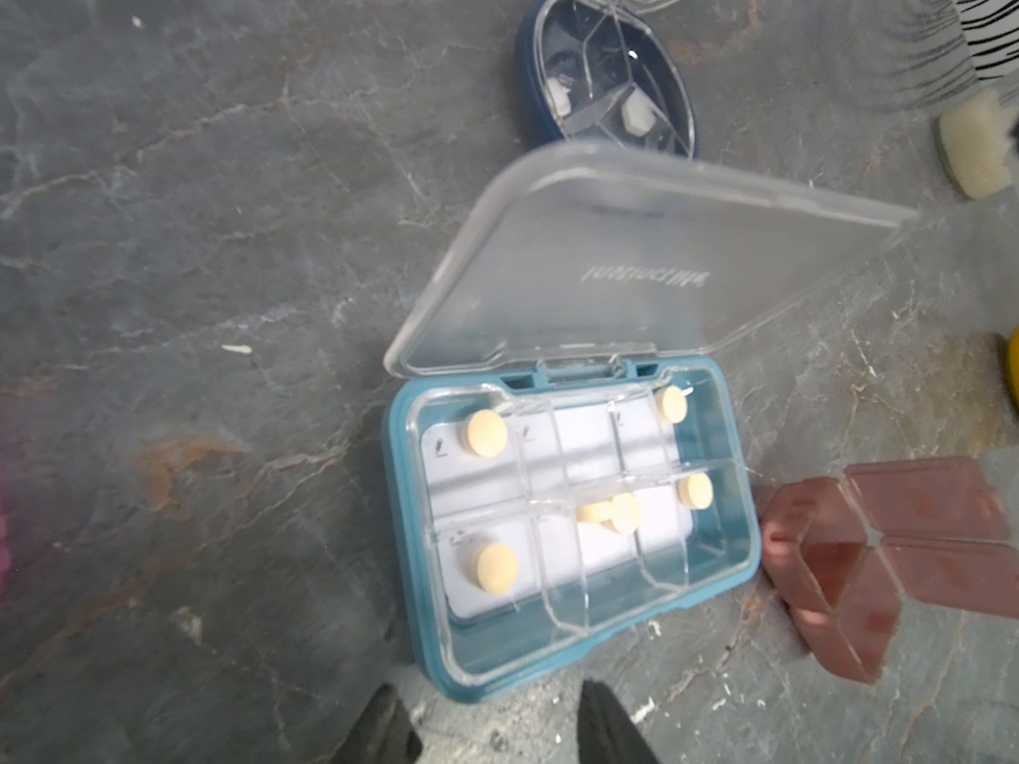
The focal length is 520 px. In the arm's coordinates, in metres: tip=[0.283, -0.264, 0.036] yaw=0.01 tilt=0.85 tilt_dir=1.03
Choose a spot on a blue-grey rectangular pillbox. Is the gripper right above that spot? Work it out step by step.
Blue-grey rectangular pillbox: at (571, 517)
Where the gripper would land: (459, 686)
Error right in the image: about 0.039 m
Error up in the image: about 0.032 m
Image right, in the arm's axes = (cos(yaw), sin(yaw)) = (cos(0.01), sin(0.01)) = (1.000, 0.010)
Image up, in the arm's axes = (-sin(yaw), cos(yaw)) = (-0.010, 1.000)
Move = error right * image right + error up * image up = 0.039 * (1.000, 0.010) + 0.032 * (-0.010, 1.000) = (0.039, 0.032) m
Target = tip + move = (0.283, -0.264) + (0.039, 0.032) = (0.322, -0.232) m
Length of the move = sqrt(0.039^2 + 0.032^2) = 0.050 m
Lined up (within 0.02 m)? 0.050 >= 0.02, so no
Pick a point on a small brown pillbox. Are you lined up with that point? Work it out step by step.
Small brown pillbox: at (898, 557)
Where the gripper would land: (459, 686)
Error right in the image: about 0.169 m
Error up in the image: about 0.020 m
Image right, in the arm's axes = (cos(yaw), sin(yaw)) = (cos(0.01), sin(0.01)) = (1.000, 0.010)
Image up, in the arm's axes = (-sin(yaw), cos(yaw)) = (-0.010, 1.000)
Move = error right * image right + error up * image up = 0.169 * (1.000, 0.010) + 0.020 * (-0.010, 1.000) = (0.169, 0.022) m
Target = tip + move = (0.283, -0.264) + (0.169, 0.022) = (0.452, -0.242) m
Length of the move = sqrt(0.169^2 + 0.022^2) = 0.170 m
Lined up (within 0.02 m)? 0.170 >= 0.02, so no
